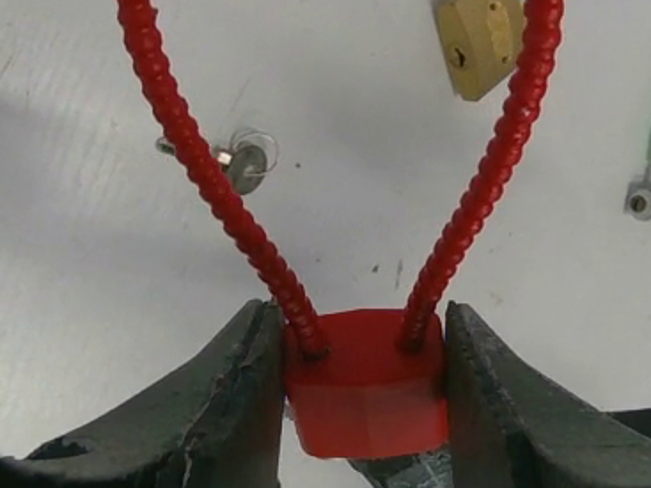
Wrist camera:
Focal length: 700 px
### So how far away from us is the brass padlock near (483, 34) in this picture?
11.8 inches.

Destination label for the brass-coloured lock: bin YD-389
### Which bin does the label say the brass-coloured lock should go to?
Bin YD-389

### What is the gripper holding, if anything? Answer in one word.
Padlock

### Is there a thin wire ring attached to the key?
Yes, there is

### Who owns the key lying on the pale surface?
Can't tell from the photo

